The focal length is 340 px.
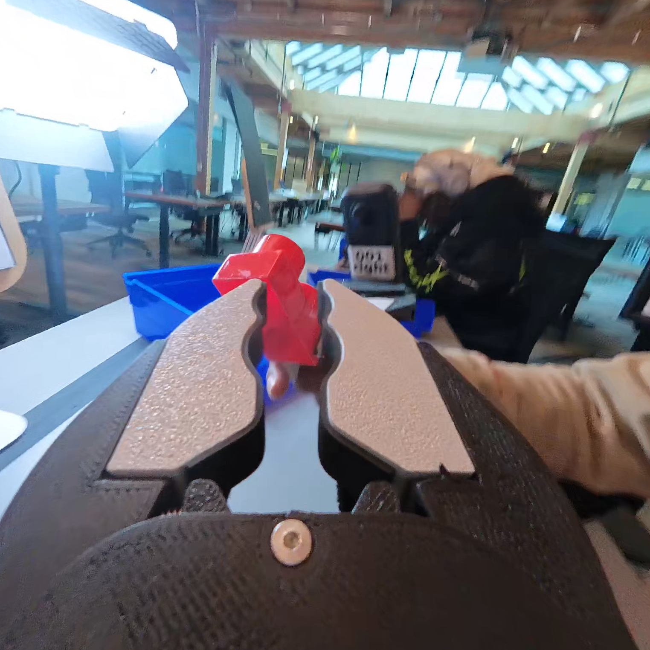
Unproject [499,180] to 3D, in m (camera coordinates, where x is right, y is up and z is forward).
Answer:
(0.459, 0.388, 0.943)

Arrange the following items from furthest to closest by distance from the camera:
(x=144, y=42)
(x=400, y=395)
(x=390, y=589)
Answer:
(x=144, y=42) > (x=400, y=395) > (x=390, y=589)

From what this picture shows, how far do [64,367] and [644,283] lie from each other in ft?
3.10

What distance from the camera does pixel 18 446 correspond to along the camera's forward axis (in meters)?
0.32

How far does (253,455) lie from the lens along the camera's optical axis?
0.244 feet

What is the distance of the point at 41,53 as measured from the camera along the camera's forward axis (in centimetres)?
38.2

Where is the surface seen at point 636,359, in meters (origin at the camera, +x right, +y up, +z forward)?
(0.323, -0.034, 0.395)

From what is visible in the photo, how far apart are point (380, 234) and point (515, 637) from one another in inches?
10.36

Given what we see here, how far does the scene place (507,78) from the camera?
5055 millimetres

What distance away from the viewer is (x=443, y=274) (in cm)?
102.7

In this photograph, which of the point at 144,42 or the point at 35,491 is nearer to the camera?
the point at 35,491

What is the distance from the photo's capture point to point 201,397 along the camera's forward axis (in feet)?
0.25

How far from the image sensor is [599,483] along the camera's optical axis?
38.9 centimetres

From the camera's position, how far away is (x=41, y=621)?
1.62 inches

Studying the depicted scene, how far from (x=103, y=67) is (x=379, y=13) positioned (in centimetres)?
520.4

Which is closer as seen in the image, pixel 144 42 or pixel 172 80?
pixel 144 42

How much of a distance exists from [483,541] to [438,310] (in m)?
1.06
